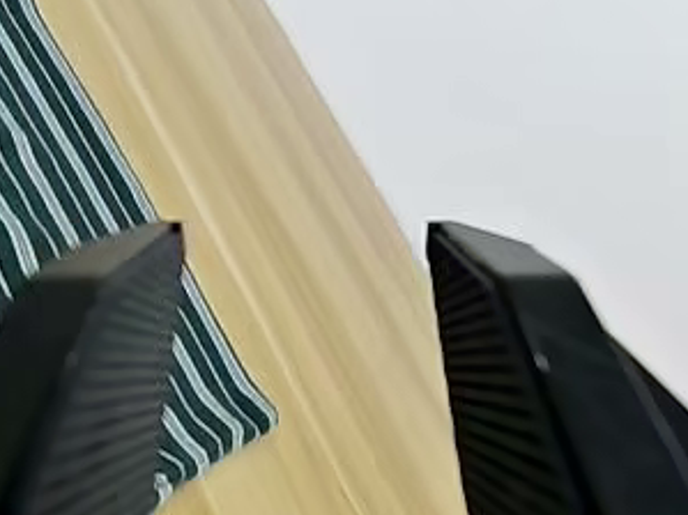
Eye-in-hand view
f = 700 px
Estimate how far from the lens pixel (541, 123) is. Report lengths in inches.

27 in

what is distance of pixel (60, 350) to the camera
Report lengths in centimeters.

6 cm

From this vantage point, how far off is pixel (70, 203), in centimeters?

29 cm

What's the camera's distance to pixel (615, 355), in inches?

3 in

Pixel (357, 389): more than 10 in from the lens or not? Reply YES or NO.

YES

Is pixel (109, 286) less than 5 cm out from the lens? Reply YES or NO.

NO

